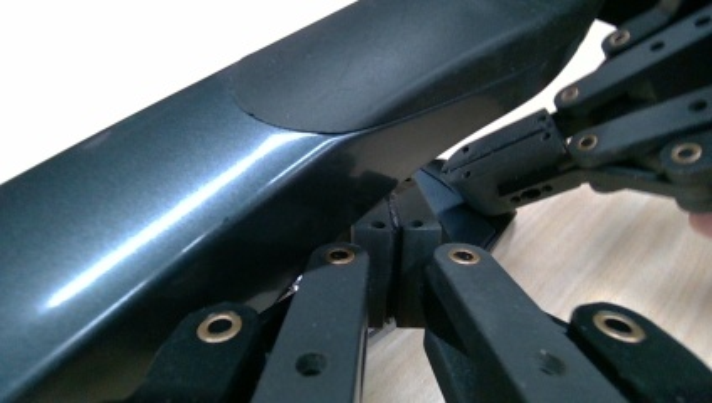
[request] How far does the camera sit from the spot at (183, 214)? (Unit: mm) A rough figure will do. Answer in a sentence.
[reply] The photo places the spot at (183, 214) at a depth of 68 millimetres.
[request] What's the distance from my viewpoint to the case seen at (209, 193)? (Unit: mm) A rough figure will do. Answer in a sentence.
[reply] The z-distance from the camera to the case seen at (209, 193) is 70 millimetres.
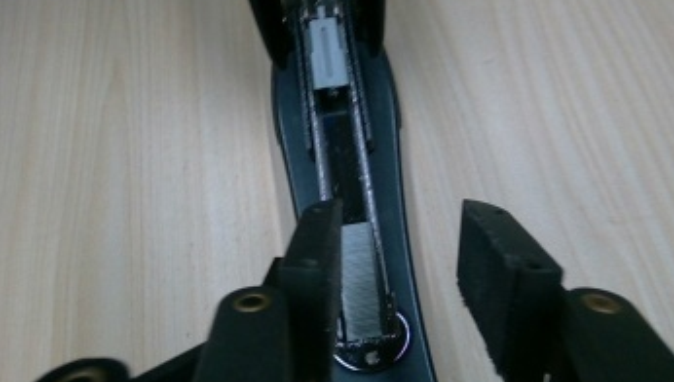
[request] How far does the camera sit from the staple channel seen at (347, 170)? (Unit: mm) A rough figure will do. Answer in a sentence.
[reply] The photo places the staple channel seen at (347, 170) at a depth of 157 millimetres.
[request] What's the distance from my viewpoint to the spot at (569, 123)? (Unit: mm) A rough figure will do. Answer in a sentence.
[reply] The z-distance from the camera to the spot at (569, 123) is 179 millimetres.
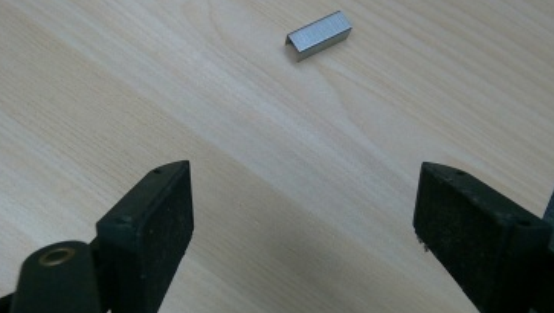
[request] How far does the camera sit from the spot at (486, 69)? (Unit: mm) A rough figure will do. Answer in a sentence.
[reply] The photo places the spot at (486, 69) at a depth of 191 millimetres.
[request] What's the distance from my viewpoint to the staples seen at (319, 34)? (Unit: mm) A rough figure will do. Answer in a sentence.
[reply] The z-distance from the camera to the staples seen at (319, 34) is 175 millimetres.
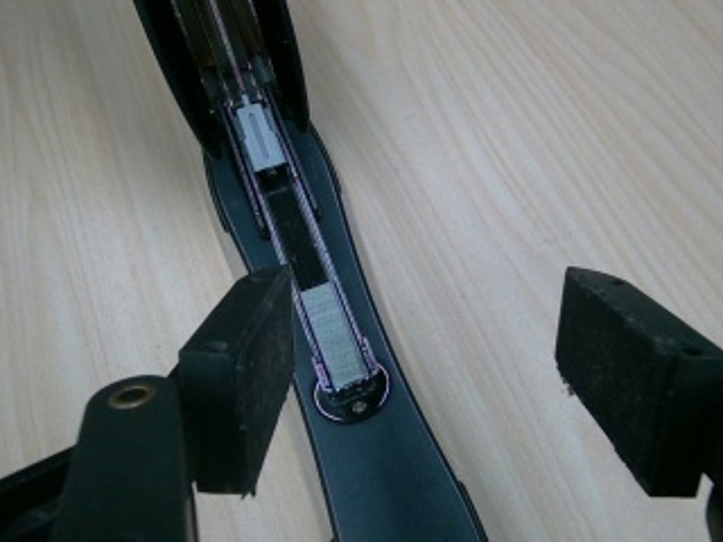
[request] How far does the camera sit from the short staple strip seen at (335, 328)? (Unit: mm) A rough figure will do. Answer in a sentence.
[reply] The photo places the short staple strip seen at (335, 328) at a depth of 165 millimetres.
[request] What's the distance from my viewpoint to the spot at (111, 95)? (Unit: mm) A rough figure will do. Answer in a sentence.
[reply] The z-distance from the camera to the spot at (111, 95) is 244 millimetres.
